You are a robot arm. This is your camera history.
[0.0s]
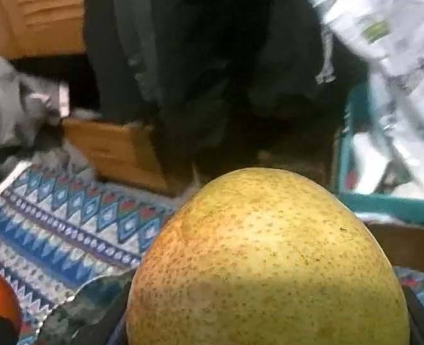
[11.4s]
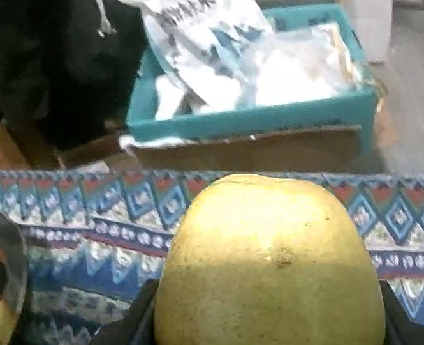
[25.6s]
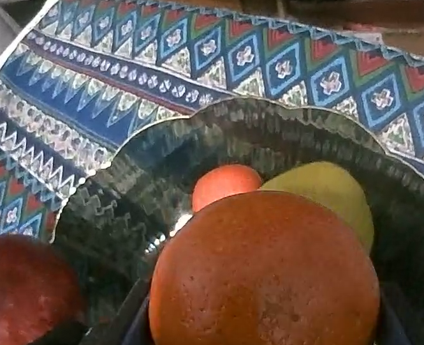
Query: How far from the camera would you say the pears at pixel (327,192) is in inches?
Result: 6.9in
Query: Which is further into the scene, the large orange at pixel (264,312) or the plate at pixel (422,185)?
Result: the plate
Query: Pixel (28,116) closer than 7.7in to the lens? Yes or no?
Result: no
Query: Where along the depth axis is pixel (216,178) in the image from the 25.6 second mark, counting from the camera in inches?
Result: 8.5in
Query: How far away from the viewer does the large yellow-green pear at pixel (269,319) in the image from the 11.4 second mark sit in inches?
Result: 2.9in
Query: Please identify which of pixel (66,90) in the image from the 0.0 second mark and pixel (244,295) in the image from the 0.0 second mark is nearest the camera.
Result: pixel (244,295) in the image from the 0.0 second mark
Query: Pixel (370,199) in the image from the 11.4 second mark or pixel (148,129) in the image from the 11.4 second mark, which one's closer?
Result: pixel (370,199) in the image from the 11.4 second mark
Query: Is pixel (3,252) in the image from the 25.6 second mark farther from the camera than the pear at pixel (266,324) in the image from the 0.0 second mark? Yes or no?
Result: yes
